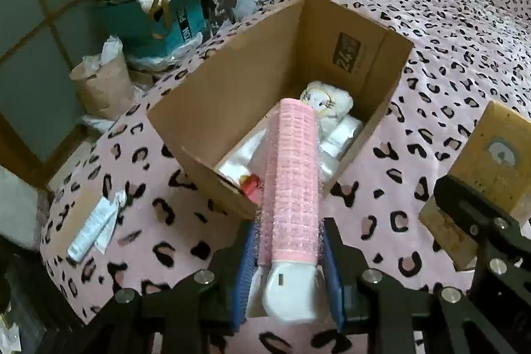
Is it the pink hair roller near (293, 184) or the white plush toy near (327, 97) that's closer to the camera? pink hair roller
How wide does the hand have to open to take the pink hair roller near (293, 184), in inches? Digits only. 1.0
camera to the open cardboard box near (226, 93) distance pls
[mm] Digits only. 271
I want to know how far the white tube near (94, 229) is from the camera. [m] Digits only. 0.282
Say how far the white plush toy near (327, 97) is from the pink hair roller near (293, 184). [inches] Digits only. 9.2
